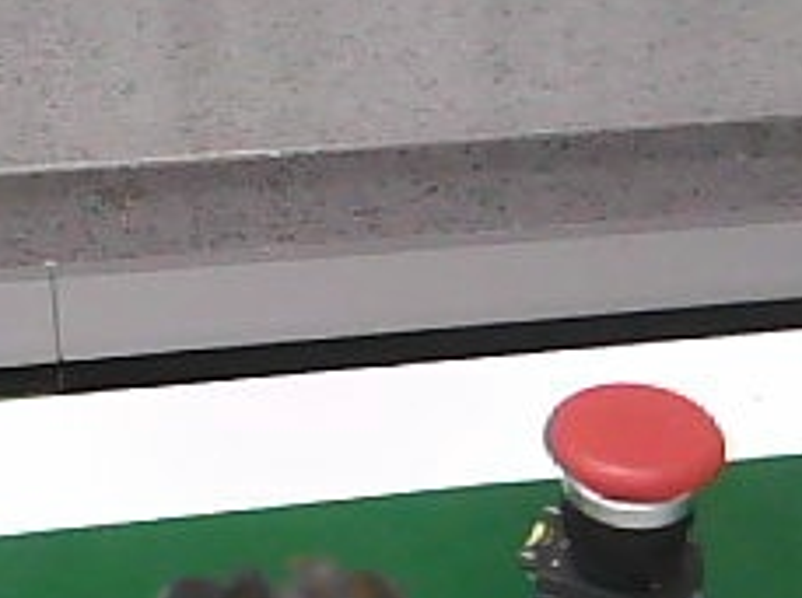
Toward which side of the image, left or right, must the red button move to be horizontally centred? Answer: Left
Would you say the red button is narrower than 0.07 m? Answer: Yes
